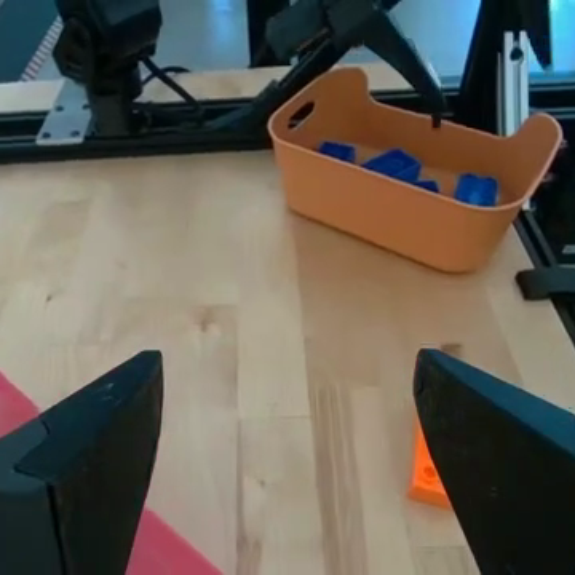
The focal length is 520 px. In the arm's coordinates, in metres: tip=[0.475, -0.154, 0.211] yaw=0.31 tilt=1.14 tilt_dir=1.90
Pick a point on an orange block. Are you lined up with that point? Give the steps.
Orange block: pixel (425, 489)
Where the gripper would land if lowered straight down: below the image
Offset right in the image ≈ 0.082 m
Offset up in the image ≈ 0.059 m
Image right, in the arm's axes = (cos(yaw), sin(yaw)) = (cos(0.31), sin(0.31)) = (0.952, 0.305)
Image up, in the arm's axes = (-sin(yaw), cos(yaw)) = (-0.305, 0.952)
Move = offset right × image right + offset up × image up = 0.082 × (0.952, 0.305) + 0.059 × (-0.305, 0.952) = (0.060, 0.081) m
Target = tip + move = (0.475, -0.154) + (0.060, 0.081) = (0.535, -0.073) m
Distance to move = √(0.060² + 0.081²) = 0.101 m
Lined up (within 0.02 m)? 0.101 ≥ 0.02, so no
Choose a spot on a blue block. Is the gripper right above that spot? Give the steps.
Blue block: pixel (390, 162)
Where the gripper would land if lowered straight down: below the image
Offset right in the image ≈ 0.119 m
Offset up in the image ≈ 0.351 m
Image right, in the arm's axes = (cos(yaw), sin(yaw)) = (cos(0.31), sin(0.31)) = (0.952, 0.305)
Image up, in the arm's axes = (-sin(yaw), cos(yaw)) = (-0.305, 0.952)
Move = offset right × image right + offset up × image up = 0.119 × (0.952, 0.305) + 0.351 × (-0.305, 0.952) = (0.006, 0.370) m
Target = tip + move = (0.475, -0.154) + (0.006, 0.370) = (0.481, 0.216) m
Distance to move = √(0.006² + 0.370²) = 0.370 m
Lined up (within 0.02 m)? 0.370 ≥ 0.02, so no
